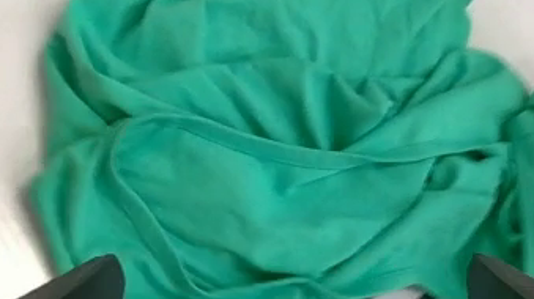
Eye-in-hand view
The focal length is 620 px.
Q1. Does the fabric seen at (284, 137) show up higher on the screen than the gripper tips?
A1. yes

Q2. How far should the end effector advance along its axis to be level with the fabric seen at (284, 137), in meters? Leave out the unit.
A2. 0.160

